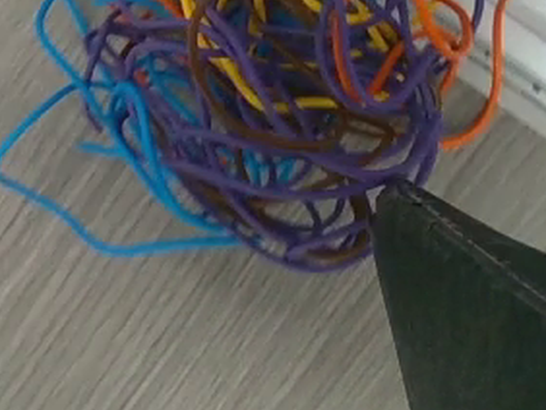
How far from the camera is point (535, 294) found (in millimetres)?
95

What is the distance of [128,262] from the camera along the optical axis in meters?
0.216

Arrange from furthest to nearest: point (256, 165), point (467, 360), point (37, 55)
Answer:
point (37, 55) → point (256, 165) → point (467, 360)

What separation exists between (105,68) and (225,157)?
0.043 m

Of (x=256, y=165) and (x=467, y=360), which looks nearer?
(x=467, y=360)

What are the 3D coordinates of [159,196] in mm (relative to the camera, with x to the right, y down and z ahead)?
(-31, -2, 205)

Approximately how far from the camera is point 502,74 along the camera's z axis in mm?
191

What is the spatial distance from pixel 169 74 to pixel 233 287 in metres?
0.062

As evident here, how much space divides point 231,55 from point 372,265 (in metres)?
0.068

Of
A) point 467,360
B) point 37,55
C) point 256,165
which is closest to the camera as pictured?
point 467,360

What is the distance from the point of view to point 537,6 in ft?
0.605

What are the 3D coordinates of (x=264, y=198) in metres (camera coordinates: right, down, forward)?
(-0.002, -0.002, 0.181)

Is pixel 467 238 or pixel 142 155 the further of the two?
pixel 142 155

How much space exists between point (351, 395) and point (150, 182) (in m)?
0.077

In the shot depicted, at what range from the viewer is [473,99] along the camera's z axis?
7.62 inches

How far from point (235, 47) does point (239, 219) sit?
4.4cm

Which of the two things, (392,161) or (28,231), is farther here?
(28,231)

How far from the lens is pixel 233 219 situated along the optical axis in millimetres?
192

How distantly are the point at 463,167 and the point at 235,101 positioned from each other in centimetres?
6.0

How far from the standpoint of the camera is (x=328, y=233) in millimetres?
190

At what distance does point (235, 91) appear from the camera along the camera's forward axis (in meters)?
0.177

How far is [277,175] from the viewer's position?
186 mm

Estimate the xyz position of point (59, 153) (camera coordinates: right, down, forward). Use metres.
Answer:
(-0.062, -0.015, 0.215)
